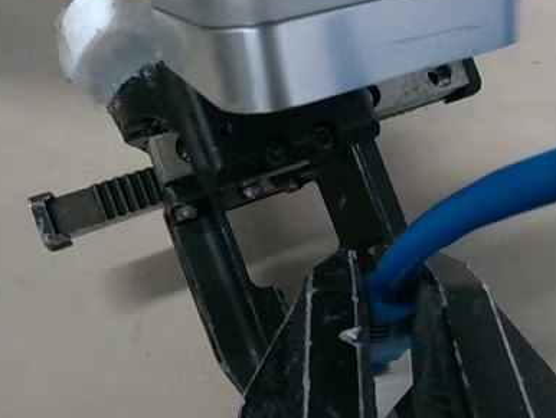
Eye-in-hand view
<question>What is the distance between the camera and the spot at pixel <297, 368> (centimetres)?</question>
<answer>6.6 cm</answer>
<question>What is the distance between the camera and the spot at pixel <389, 190> (centimetres)?</question>
<answer>12.1 cm</answer>
<question>What is the distance between the camera and the spot at pixel <149, 389> (centimetres)?</question>
<answer>13.9 cm</answer>
